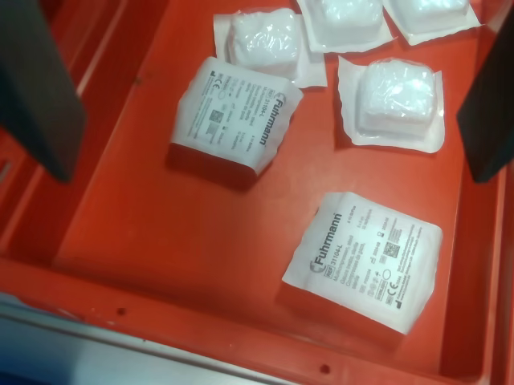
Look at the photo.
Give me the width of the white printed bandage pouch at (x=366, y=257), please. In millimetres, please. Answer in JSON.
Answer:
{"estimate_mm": 83}
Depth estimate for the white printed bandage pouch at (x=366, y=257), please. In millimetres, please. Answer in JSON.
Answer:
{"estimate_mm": 302}
